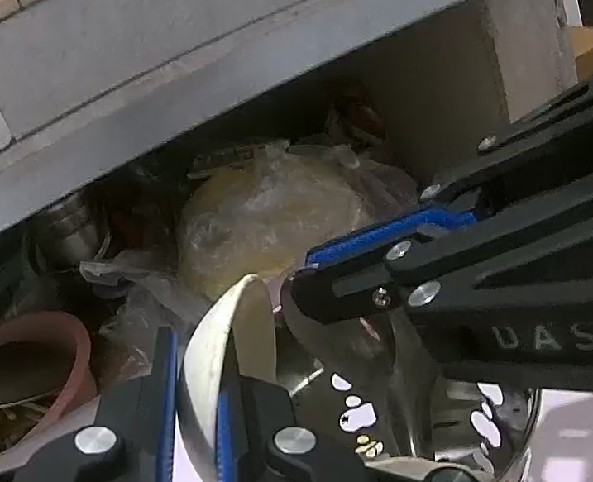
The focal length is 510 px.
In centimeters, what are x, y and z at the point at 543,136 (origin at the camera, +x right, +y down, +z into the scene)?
(6.9, -2.7, 12.5)

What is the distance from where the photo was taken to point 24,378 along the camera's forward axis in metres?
0.493

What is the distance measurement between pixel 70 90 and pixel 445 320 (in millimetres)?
212

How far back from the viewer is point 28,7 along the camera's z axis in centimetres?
20.3

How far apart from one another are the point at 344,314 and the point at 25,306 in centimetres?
64.7

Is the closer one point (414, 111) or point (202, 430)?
point (202, 430)

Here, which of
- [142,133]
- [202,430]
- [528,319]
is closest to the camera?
[528,319]

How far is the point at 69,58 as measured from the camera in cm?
22.0

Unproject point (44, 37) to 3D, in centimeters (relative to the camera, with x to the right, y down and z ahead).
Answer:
(-12.0, -10.0, 21.1)

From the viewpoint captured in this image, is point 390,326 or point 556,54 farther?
point 556,54

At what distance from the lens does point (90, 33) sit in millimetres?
221

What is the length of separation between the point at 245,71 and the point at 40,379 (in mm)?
405

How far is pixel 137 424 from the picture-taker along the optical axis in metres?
0.086

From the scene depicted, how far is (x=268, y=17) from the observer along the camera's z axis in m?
0.260

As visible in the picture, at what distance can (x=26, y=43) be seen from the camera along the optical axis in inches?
8.18

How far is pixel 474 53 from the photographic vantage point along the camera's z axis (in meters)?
0.451

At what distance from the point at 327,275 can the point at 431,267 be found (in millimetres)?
48

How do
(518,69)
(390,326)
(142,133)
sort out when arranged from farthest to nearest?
(518,69) → (142,133) → (390,326)

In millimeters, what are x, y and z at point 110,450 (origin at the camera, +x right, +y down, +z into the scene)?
(-29, 35, 75)

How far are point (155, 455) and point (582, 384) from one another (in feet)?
0.236

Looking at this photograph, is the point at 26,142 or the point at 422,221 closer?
the point at 422,221

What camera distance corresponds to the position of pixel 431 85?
0.539 metres

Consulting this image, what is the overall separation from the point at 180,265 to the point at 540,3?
0.470m
